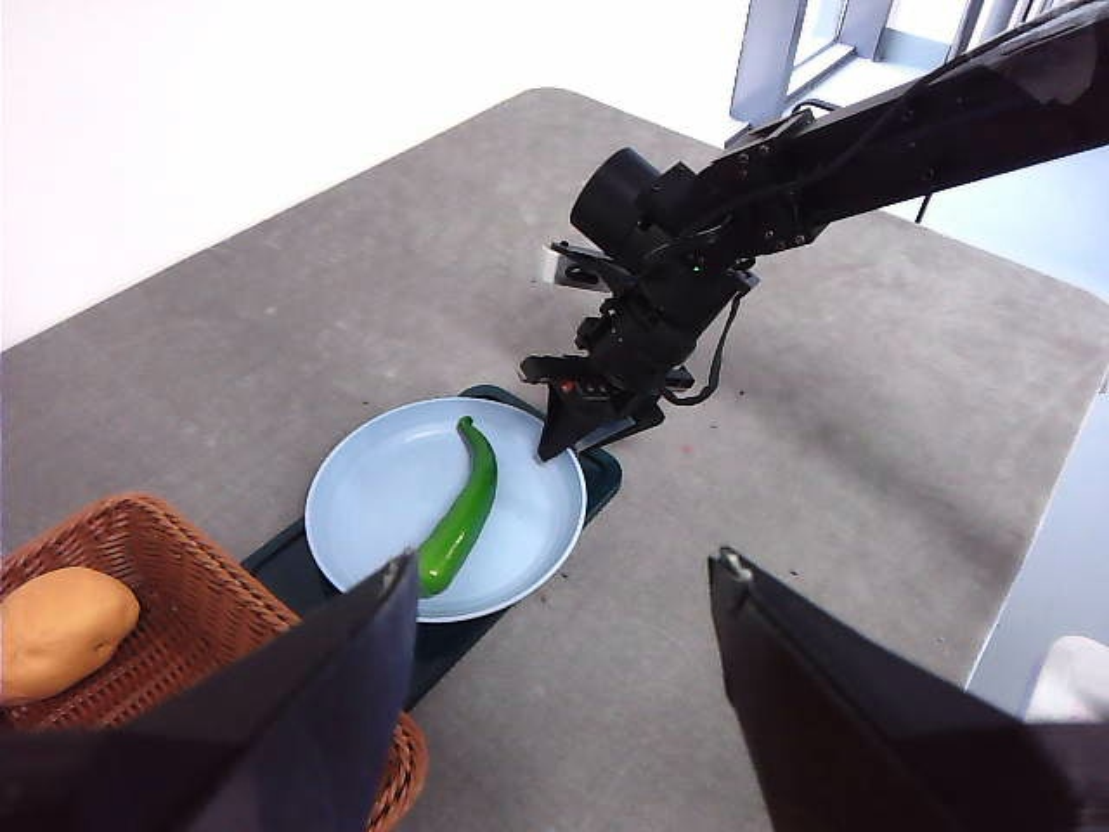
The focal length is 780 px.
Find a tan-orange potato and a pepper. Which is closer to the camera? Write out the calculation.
Tan-orange potato: at (61, 626), depth ~ 44.8 cm
Pepper: at (460, 505), depth ~ 57.1 cm
Comparison: 44.8 < 57.1
Closer to the camera: tan-orange potato
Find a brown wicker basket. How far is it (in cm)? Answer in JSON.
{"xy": [175, 590], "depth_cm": 51.1}
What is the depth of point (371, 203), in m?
0.884
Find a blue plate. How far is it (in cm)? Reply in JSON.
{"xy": [375, 505], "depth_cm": 59.2}
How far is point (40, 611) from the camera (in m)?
0.449
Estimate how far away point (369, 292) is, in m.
0.775
